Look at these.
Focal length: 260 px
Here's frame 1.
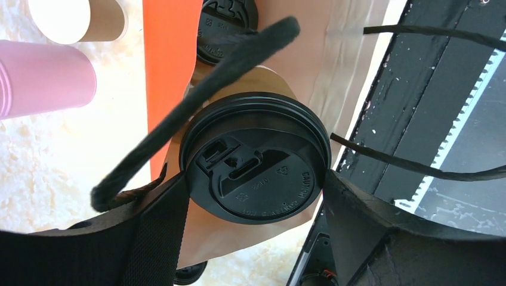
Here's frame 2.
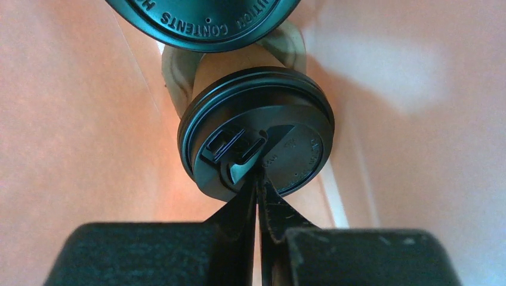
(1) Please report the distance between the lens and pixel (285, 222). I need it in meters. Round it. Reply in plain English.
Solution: 0.08 m from the camera.
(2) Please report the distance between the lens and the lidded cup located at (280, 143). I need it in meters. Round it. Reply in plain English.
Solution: Around 0.14 m.
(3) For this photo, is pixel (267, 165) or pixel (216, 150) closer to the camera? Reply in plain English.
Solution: It's pixel (216, 150).
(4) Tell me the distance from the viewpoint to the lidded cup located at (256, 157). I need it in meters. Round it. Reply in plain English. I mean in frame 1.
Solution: Roughly 0.13 m from the viewpoint.
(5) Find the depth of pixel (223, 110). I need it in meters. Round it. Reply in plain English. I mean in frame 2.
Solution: Estimated at 0.12 m.
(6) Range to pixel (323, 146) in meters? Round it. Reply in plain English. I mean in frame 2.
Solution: It's about 0.15 m away.
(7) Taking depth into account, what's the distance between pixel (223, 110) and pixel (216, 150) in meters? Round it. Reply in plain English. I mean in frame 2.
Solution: 0.02 m or so.
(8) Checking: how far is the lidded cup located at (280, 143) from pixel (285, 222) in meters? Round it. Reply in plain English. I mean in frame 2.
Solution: Approximately 0.07 m.
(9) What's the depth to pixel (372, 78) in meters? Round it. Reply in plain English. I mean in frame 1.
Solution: About 0.36 m from the camera.
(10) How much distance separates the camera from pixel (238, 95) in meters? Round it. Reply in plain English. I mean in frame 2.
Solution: About 0.12 m.
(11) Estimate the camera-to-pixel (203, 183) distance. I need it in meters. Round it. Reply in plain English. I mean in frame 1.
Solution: Depth: 0.14 m.
